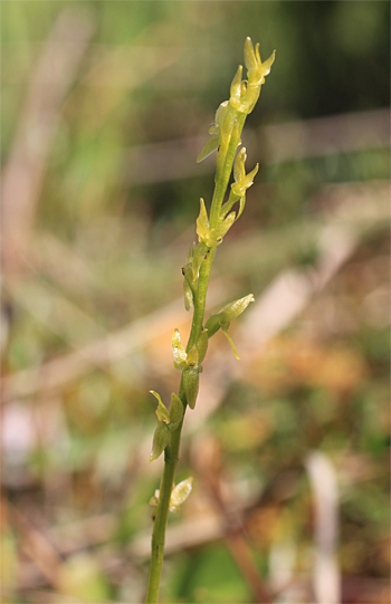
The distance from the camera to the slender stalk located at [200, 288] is 83 millimetres.
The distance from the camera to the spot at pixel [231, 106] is 82 millimetres.
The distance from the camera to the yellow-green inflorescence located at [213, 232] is 82 millimetres.
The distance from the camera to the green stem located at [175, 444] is 86 millimetres.
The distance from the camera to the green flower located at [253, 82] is 82 millimetres.
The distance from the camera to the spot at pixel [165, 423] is 85 millimetres.
